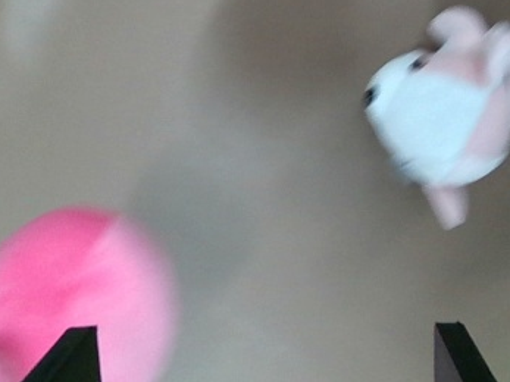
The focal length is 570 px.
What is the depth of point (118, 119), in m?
0.69
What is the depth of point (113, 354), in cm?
40.1
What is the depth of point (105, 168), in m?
0.73
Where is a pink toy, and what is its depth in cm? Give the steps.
Location: (446, 109)
Edge pixels: (412, 51), (507, 154)
Size in pixels = sqrt((507 - 412)^2 + (154 - 51)^2) = 140 px
True size ≈ 10.6 cm
Distance from the camera = focal length * true size / size in pixels = 570 * 10.6 / 140 = 43.2 cm
